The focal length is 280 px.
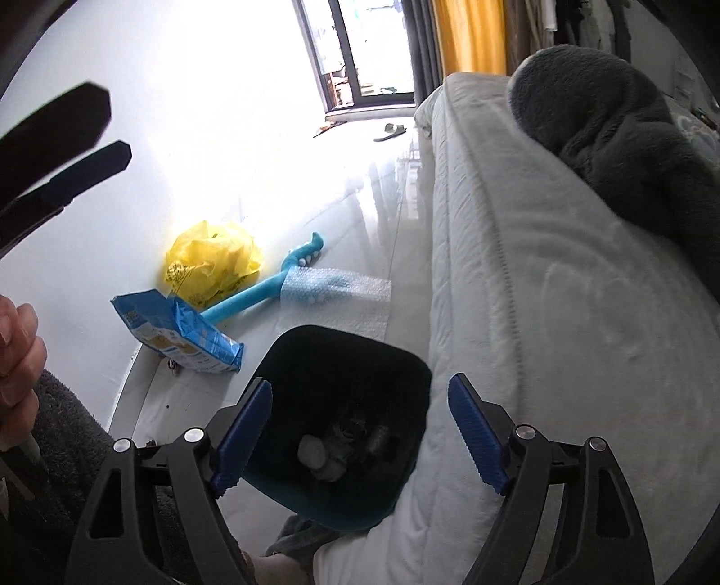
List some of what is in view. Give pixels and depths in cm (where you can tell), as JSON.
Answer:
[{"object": "bright yellow plastic bag", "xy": [211, 261], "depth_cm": 76.2}, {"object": "pale grey bed", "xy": [540, 279], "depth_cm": 15.3}, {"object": "dark teal bin", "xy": [341, 360], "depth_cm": 35.6}, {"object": "turquoise toy", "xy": [269, 288], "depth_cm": 76.1}, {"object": "charcoal fleece blanket", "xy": [607, 117]}]

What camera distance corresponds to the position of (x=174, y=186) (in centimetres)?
74.5

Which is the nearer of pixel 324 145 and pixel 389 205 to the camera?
pixel 389 205

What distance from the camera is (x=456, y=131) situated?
36.7cm

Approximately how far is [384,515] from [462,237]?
0.281 meters

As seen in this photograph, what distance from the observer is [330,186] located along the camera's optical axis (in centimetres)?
114.2

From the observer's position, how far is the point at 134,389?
24.59 inches

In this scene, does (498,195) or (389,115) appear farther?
(389,115)

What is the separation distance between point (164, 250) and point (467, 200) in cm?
91.9

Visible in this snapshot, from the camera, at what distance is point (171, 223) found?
0.767 metres

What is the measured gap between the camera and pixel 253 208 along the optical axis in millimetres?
1180

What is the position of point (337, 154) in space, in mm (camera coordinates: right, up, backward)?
(-126, 816, -1362)

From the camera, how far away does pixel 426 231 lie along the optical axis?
2.772 feet

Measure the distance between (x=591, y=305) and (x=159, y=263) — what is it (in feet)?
3.360

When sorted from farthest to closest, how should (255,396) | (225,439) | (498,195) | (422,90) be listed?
1. (422,90)
2. (498,195)
3. (255,396)
4. (225,439)

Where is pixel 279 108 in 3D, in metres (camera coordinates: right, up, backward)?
(-0.466, 1.120, -1.255)

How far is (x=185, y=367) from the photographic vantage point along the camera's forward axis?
70.3 centimetres

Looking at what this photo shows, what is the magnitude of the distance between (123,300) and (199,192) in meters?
0.607
